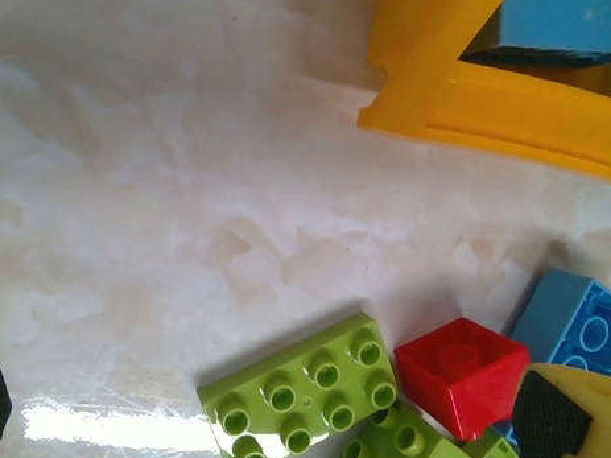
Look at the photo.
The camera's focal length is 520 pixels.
**Question:** Starting from the current fingertip position, how should the arm move in the gripper frame to reach the lime brick at [302, 391]?
**Answer:** right by 1.5 cm, down by 5.8 cm, forward by 5.4 cm

**Question:** What is the forward (approach-axis) distance from the jaw tips to the red brick at [461, 375]?
**Answer:** roughly 5.3 cm

**Question:** Would a move to the left bring the gripper in line with the red brick at [461, 375]?
**Answer:** no

